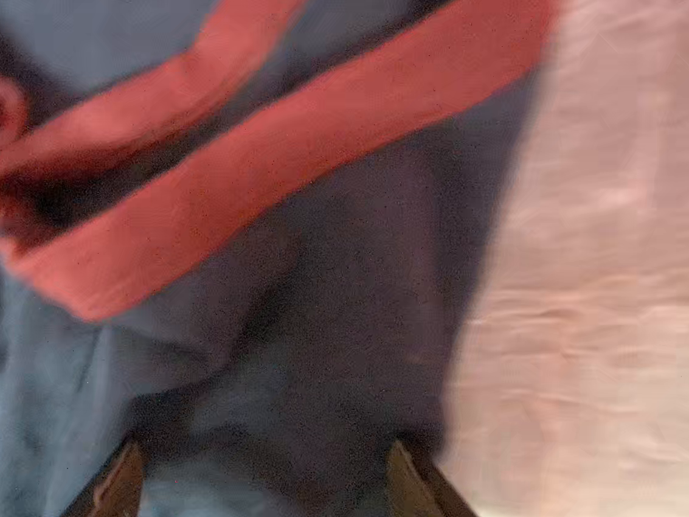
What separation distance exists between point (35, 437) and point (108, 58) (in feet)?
0.298

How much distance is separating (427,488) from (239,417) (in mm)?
43

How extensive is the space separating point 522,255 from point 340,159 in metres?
0.049

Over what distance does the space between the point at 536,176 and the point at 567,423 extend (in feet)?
0.181

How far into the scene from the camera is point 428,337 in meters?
0.101

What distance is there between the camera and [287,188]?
0.091 meters

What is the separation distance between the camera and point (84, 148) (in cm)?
8.0

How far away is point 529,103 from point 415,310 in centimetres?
5.0

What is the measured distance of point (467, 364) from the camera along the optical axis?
0.355 feet

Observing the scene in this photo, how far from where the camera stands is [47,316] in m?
0.090

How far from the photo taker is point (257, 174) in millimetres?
88

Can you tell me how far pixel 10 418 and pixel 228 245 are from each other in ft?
0.232

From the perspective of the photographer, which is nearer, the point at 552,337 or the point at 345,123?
the point at 345,123

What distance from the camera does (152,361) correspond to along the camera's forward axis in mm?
92

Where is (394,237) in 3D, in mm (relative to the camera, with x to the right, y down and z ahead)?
(10, -5, 96)

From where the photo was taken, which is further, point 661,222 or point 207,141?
point 661,222

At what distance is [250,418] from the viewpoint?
98 millimetres

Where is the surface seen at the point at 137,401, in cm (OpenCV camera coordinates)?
(-5.0, 3.2, 9.3)

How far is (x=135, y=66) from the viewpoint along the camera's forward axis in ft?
0.263

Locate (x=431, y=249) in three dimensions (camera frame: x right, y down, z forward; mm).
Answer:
(18, -2, 98)
